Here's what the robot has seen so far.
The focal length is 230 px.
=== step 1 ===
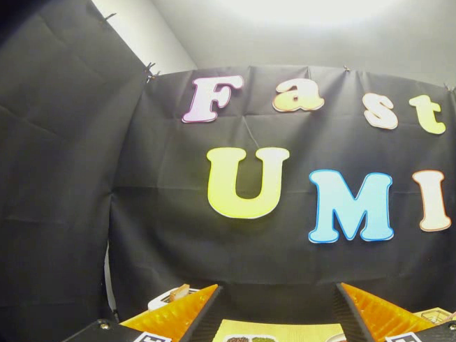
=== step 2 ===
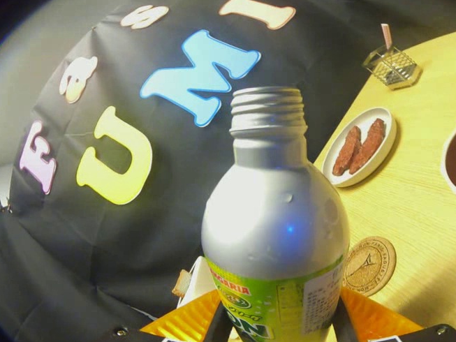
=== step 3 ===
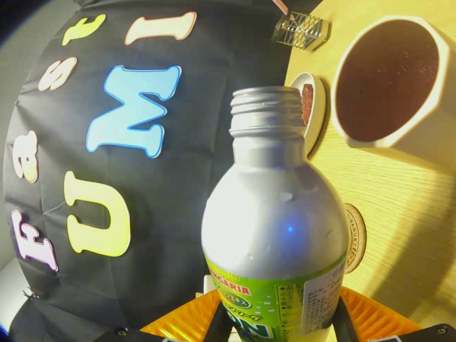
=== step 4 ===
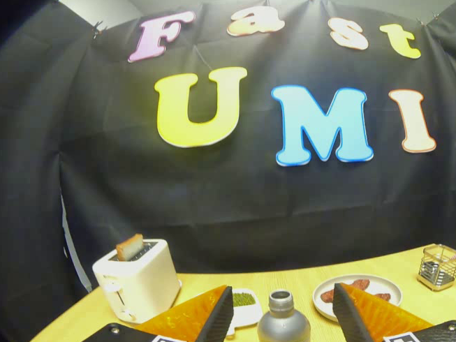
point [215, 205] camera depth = 65.0 cm
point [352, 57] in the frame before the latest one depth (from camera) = 9.4 cm
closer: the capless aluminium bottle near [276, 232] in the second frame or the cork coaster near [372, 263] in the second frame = the capless aluminium bottle
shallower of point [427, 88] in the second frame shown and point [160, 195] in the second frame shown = point [427, 88] in the second frame shown
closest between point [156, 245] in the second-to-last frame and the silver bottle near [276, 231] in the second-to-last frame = the silver bottle near [276, 231] in the second-to-last frame
